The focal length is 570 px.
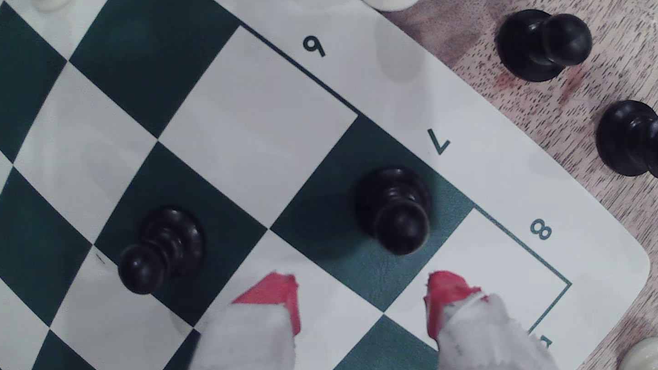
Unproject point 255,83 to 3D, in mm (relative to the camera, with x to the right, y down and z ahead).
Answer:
(-18, -25, 135)

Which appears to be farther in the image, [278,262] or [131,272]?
[278,262]

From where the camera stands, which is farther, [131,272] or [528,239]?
[528,239]

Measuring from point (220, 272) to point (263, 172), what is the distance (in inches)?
1.14

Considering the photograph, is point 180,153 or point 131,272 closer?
point 131,272

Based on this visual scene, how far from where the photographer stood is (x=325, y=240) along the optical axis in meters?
0.14

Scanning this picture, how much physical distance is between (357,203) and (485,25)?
54mm

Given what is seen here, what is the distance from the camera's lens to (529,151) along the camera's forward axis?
134 mm

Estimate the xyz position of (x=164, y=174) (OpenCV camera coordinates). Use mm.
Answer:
(-42, -3, 139)

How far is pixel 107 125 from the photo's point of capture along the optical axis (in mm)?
138

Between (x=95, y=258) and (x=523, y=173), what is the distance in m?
0.12

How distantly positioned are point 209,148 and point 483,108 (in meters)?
0.07

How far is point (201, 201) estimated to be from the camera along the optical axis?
0.14 metres

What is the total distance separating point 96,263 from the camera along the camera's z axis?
5.70 inches

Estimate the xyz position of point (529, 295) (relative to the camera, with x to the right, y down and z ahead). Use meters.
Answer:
(0.053, 0.030, 0.141)

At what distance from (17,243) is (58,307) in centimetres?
2.4

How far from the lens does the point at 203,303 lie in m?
0.14

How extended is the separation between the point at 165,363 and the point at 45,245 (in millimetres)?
50

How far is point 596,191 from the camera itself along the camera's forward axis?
0.447ft

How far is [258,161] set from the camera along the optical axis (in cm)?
13.8

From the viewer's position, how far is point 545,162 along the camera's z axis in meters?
0.13
